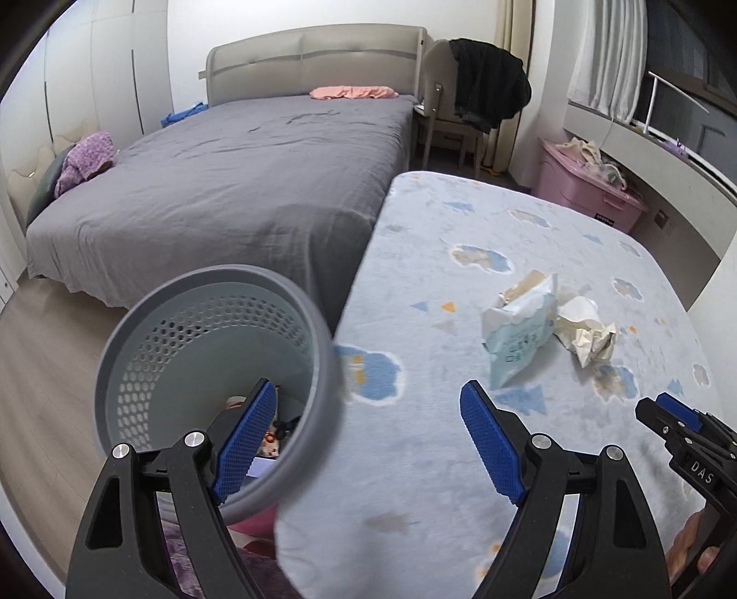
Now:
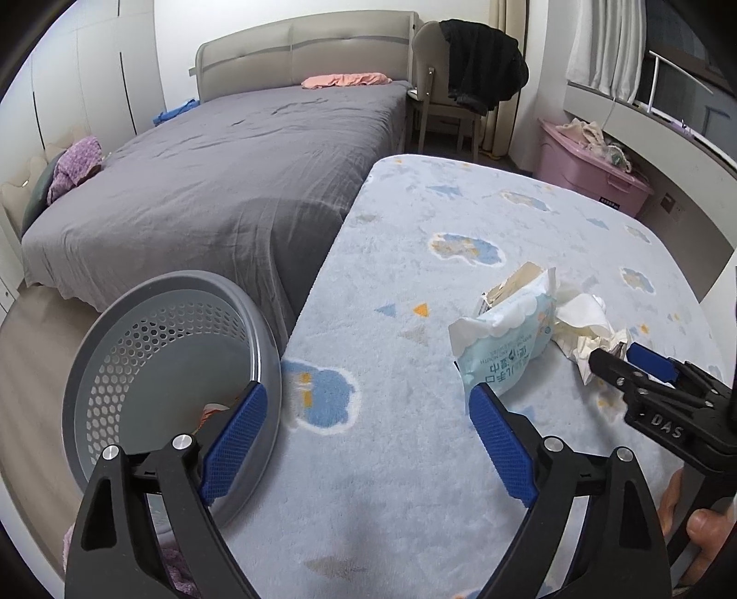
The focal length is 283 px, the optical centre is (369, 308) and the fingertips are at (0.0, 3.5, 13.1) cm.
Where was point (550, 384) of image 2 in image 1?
[554, 368]
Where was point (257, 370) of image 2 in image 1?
[317, 353]
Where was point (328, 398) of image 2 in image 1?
[378, 376]
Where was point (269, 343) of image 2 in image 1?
[326, 330]
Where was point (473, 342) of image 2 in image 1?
[497, 327]
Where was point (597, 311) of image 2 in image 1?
[591, 311]
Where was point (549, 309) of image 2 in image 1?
[553, 306]
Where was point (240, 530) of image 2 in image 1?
[302, 498]
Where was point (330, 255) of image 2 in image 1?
[367, 259]
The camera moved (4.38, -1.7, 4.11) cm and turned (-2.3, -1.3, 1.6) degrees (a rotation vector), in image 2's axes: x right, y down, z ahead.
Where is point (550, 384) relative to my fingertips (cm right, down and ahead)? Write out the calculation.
In image 1: (554, 368)
Lens distortion: too large to triangulate
Depth ≈ 19.5 cm
Right of the camera ≈ 15.2 cm
Down from the camera ≈ 6.3 cm
Offset = (right, down, depth) - fingertips = (15.2, 6.3, 19.5) - (0.0, 3.5, 13.1) = (15.2, 2.8, 6.4) cm
Between the fingers? no
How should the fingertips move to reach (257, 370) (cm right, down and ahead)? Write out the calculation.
In image 1: (317, 353)
Lens distortion: too large to triangulate
Depth ≈ 18.0 cm
Right of the camera ≈ -7.7 cm
Down from the camera ≈ 4.2 cm
Offset = (right, down, depth) - fingertips = (-7.7, 4.2, 18.0) - (0.0, 3.5, 13.1) = (-7.7, 0.7, 4.9) cm
Between the fingers? no
